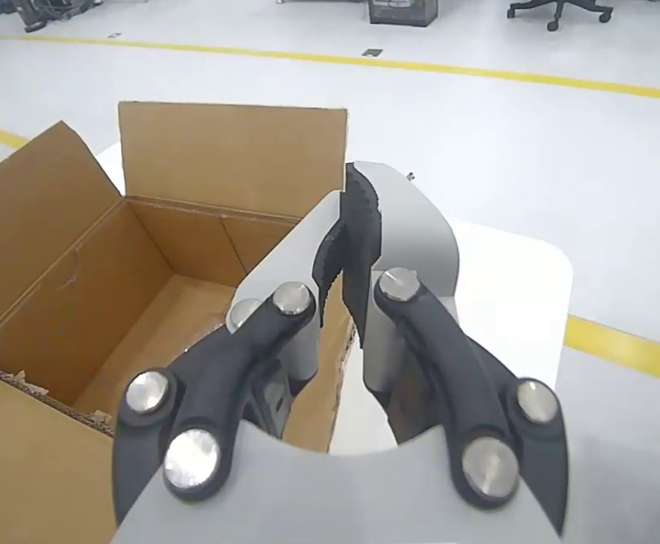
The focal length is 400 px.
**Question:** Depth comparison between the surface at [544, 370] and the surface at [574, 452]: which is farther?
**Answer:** As for the surface at [544, 370] and the surface at [574, 452], the farther away is the surface at [574, 452].

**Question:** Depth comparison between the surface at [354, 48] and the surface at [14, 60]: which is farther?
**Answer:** As for the surface at [354, 48] and the surface at [14, 60], the farther away is the surface at [14, 60].

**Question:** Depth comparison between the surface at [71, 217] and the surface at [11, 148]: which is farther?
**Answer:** As for the surface at [71, 217] and the surface at [11, 148], the farther away is the surface at [11, 148].

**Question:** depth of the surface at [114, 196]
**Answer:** The estimated depth of the surface at [114, 196] from the camera is 49.6 centimeters.

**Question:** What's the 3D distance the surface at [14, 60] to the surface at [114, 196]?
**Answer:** The 3D distance between the surface at [14, 60] and the surface at [114, 196] comes to 414.8 centimeters.

